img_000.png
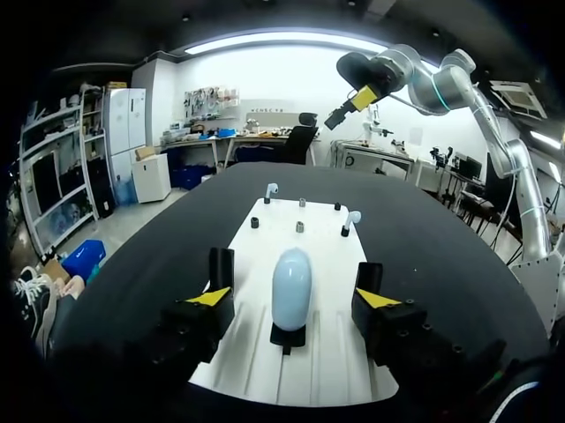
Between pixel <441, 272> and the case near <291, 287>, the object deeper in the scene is pixel <441, 272>.
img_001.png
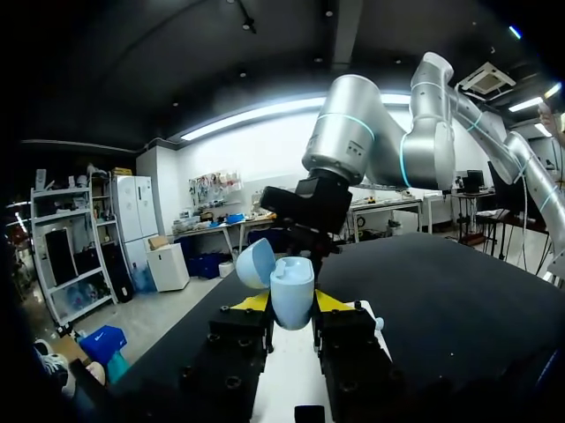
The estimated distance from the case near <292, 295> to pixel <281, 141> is 3.25 metres.
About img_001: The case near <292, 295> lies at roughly 0.10 metres from the camera.
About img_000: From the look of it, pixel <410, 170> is 2.10 metres from the camera.
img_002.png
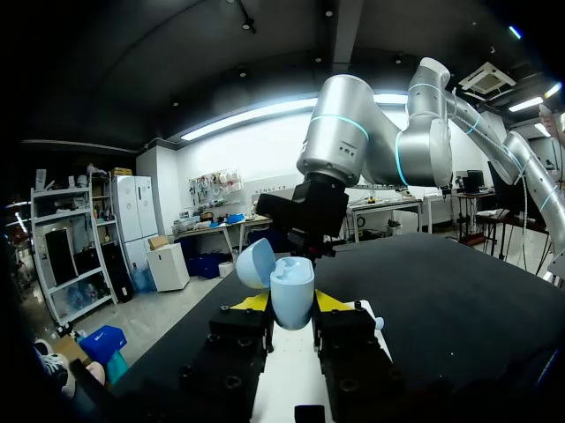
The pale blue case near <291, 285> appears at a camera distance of 0.09 metres.
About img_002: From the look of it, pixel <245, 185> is 3.11 metres from the camera.
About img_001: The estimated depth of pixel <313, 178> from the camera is 0.24 metres.
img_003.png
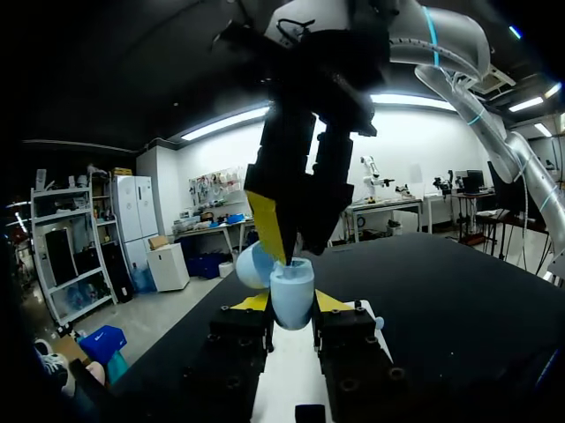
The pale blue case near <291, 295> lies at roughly 0.09 metres from the camera.
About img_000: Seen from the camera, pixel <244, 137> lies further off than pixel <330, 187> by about 1.95 metres.
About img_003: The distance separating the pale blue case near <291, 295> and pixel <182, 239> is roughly 3.45 metres.
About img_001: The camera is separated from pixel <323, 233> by 0.24 metres.
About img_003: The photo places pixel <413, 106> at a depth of 2.47 metres.
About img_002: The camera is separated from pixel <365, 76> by 2.15 metres.
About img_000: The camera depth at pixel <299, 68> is 2.24 metres.
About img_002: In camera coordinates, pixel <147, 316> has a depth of 1.39 metres.
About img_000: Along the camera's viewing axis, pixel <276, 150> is 2.09 metres out.
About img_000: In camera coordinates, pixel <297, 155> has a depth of 2.01 metres.
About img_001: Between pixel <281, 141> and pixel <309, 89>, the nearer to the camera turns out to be pixel <309, 89>.
